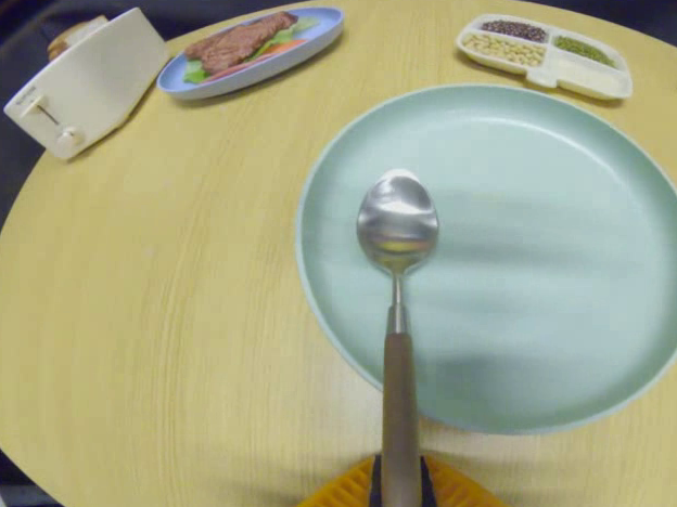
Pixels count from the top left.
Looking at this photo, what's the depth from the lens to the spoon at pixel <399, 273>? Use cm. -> Around 15.7 centimeters
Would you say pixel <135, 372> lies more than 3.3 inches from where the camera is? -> Yes
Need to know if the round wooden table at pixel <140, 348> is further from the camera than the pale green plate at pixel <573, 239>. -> Yes
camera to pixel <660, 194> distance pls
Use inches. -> Around 5.4 inches
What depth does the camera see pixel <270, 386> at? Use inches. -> Around 6.1 inches
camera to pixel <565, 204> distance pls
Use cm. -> Around 16.2 centimeters
